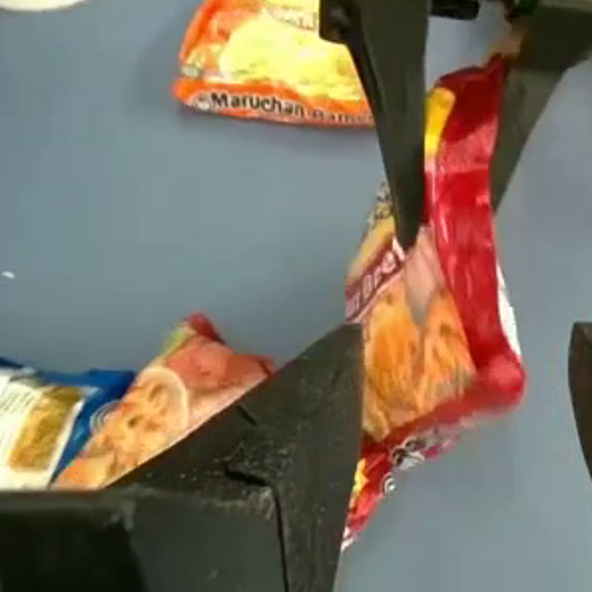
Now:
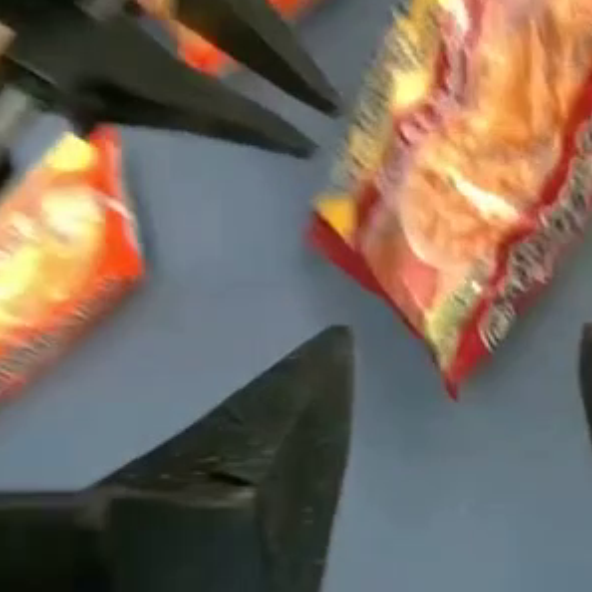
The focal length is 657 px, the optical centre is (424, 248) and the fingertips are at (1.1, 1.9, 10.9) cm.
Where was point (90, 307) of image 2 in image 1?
[344, 118]
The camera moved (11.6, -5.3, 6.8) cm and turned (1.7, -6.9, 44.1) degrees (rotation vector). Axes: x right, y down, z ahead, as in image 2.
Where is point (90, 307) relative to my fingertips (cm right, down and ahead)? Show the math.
Same point in image 1: (344, 118)
Lens distortion: small
Without the rotation = (344, 118) rotated by (-1.7, 6.9, -44.1) degrees = (357, 200)
Disparity in x = 357 − 90 = 267 px
Pixels from centre = 357 − 424 = -67 px
Depth = (focal length × move right − pixels from centre × move ahead) ÷ disparity = (657 × 11.6 − (-67) × 6.8) ÷ 267 = (7621.2 − (-455.6)) ÷ 267 = 8076.8 ÷ 267 = 30.3 cm
Right of the camera ≈ -15.6 cm
Down from the camera ≈ 2.8 cm
Offset = (right, down, depth) − fingertips = (-15.6, 2.8, 30.3) − (1.1, 1.9, 10.9) = (-16.7, 0.9, 19.4) cm
Between the fingers? no
